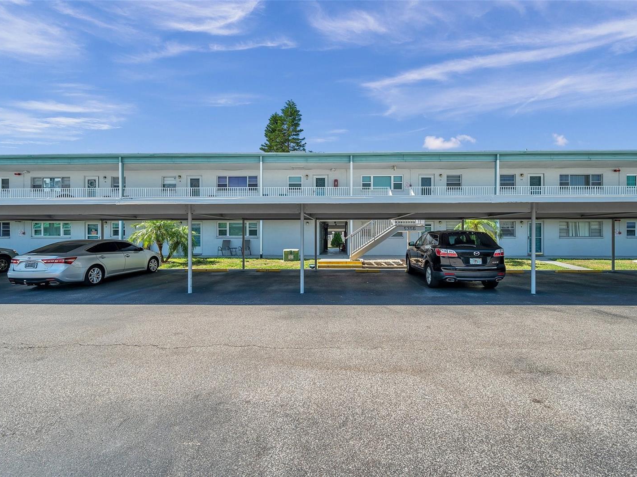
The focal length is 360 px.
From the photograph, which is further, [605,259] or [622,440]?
[605,259]

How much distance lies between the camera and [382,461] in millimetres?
2484

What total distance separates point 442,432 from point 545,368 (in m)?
2.06

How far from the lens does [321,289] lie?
9.91m

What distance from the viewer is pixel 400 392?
351cm

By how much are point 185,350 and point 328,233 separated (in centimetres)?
2696

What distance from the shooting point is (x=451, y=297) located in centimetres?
835

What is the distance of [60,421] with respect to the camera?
315 cm

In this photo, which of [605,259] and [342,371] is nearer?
[342,371]

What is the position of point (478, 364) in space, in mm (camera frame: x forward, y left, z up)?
(4190, -1919, -1509)

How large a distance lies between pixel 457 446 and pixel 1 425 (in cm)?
373

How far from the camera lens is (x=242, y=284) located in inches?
426

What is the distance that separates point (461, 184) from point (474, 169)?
42.0 inches

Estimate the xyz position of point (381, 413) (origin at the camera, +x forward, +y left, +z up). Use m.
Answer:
(3.13, -0.57, -1.55)

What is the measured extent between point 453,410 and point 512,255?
1936cm

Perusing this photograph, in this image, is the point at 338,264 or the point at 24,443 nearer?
the point at 24,443

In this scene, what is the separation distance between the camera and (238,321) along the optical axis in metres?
6.38

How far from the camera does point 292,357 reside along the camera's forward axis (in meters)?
4.53

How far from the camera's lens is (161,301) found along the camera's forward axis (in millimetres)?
8279

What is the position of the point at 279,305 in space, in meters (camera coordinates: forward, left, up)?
(7.76, 0.84, -1.45)

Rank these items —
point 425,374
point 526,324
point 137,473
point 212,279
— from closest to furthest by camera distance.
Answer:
point 137,473, point 425,374, point 526,324, point 212,279

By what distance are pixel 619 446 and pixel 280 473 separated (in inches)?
99.5

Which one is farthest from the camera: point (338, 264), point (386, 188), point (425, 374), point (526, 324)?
point (386, 188)
